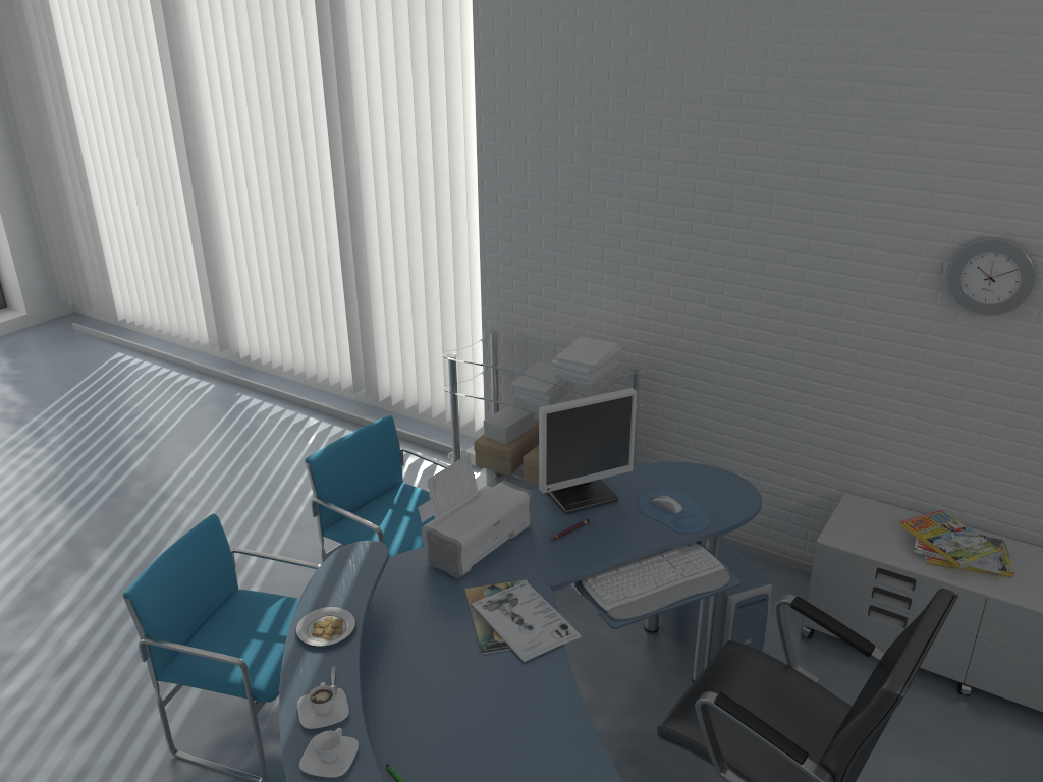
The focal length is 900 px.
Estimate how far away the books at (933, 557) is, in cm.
344.7
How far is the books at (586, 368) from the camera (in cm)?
407.8
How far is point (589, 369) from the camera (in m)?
4.083
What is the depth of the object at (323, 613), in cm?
247.6
